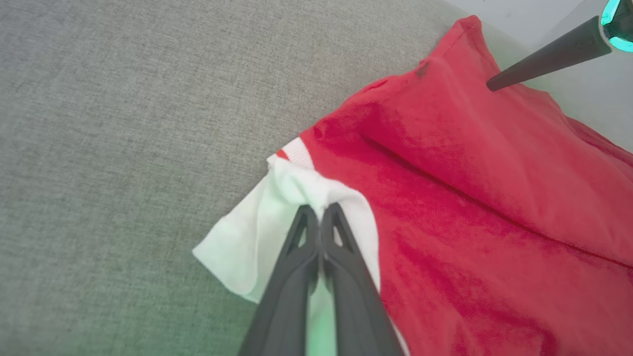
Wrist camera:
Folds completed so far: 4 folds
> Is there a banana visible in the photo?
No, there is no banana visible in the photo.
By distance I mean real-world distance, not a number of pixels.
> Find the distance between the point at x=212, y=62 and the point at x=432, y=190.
13.4 cm
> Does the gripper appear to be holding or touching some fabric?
Yes, the gripper appears to be in contact with some fabric.
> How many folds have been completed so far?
So far, 4 folds have been completed.
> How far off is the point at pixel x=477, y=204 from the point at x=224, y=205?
13.6 cm
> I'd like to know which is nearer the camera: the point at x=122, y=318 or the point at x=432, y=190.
the point at x=122, y=318
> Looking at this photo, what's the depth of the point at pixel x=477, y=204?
16.2 cm
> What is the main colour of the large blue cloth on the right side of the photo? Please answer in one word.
Red
